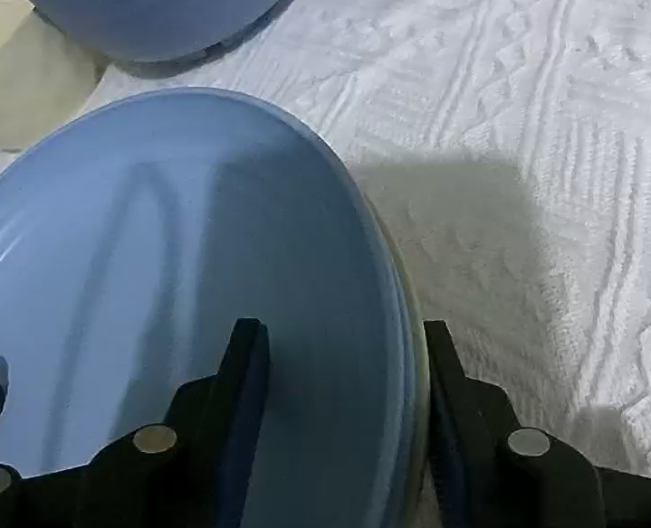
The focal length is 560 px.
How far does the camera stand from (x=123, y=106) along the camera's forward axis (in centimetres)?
16.7

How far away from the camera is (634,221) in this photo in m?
0.12

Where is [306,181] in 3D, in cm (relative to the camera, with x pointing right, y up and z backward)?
(-0.5, 2.0, -13.2)

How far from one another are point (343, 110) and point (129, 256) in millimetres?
87

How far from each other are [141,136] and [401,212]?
0.09 m

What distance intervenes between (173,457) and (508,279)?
3.52 inches

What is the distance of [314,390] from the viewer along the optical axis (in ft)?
0.39

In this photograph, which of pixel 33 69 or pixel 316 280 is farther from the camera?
pixel 33 69

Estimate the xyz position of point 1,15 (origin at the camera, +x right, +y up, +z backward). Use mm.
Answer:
(-218, 156, -297)

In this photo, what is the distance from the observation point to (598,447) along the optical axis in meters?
0.10

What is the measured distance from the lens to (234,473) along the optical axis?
3.30 inches

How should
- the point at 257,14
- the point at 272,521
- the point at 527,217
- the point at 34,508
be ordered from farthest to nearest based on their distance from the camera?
the point at 257,14 > the point at 527,217 > the point at 272,521 > the point at 34,508

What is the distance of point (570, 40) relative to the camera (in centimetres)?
15.8

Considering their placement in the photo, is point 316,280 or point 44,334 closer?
point 316,280

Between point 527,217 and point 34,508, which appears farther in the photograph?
point 527,217

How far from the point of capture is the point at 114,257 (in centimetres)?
16.9

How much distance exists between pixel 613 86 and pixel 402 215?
0.07 metres

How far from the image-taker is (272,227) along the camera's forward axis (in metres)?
0.14

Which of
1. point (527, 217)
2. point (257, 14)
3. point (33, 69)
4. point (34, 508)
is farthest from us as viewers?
point (33, 69)

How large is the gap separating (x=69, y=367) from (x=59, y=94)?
176 millimetres

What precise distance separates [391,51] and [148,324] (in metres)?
0.13

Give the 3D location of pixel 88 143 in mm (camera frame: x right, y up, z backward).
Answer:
(-82, 40, -177)

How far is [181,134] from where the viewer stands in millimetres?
163
